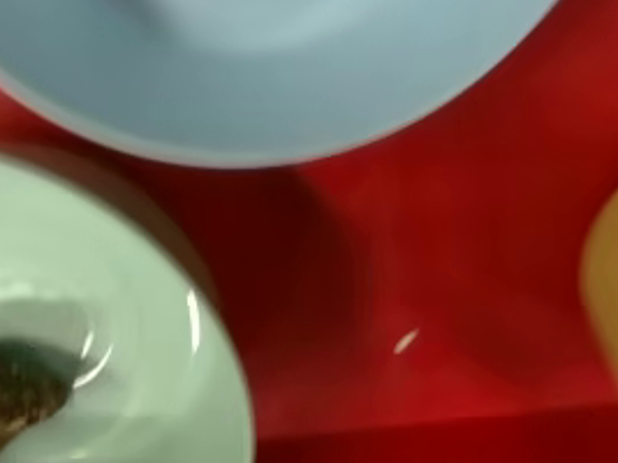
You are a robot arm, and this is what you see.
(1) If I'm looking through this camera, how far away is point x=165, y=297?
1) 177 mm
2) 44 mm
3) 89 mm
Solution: 1)
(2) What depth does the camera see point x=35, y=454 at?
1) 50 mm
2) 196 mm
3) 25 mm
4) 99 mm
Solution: 2)
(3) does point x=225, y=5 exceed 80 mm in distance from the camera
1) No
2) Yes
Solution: 2)
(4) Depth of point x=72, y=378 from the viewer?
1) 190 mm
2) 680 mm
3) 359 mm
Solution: 1)
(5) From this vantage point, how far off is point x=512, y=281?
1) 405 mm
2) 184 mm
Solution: 2)
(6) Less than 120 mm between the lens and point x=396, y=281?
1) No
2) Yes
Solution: 1)
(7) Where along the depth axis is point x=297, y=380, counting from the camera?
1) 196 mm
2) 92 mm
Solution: 1)
